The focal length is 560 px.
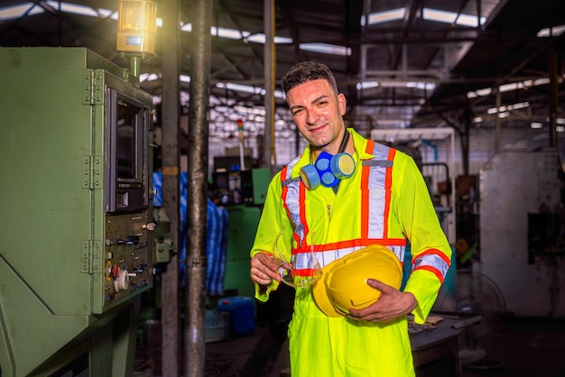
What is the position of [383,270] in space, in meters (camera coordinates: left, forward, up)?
(-0.29, 1.61, -0.23)

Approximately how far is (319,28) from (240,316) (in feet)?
18.0

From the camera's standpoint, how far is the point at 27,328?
2.17 meters

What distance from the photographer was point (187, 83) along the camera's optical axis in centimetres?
1362

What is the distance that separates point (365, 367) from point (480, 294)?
391 cm

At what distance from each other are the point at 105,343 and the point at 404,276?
3.02m

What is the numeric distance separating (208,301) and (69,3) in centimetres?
572

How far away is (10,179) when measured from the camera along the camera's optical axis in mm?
2197

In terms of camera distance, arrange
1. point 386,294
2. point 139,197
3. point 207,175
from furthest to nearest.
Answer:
1. point 207,175
2. point 139,197
3. point 386,294

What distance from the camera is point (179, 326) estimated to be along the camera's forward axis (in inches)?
137

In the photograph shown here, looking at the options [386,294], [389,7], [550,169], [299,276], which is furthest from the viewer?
[389,7]

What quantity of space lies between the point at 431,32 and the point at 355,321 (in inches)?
336

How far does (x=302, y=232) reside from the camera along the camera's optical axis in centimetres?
184

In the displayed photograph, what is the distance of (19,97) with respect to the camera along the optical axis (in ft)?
7.22

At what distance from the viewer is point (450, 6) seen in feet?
29.9

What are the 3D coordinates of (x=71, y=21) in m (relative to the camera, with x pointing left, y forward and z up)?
(3.63, 9.67, 2.89)

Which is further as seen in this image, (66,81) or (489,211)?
(489,211)

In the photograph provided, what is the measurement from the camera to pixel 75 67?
220cm

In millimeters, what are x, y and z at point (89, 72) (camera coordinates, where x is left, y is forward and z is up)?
(750, 2184, 452)

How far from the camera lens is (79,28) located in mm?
9945

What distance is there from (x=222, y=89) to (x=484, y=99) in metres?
7.13

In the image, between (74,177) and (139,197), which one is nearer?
(74,177)
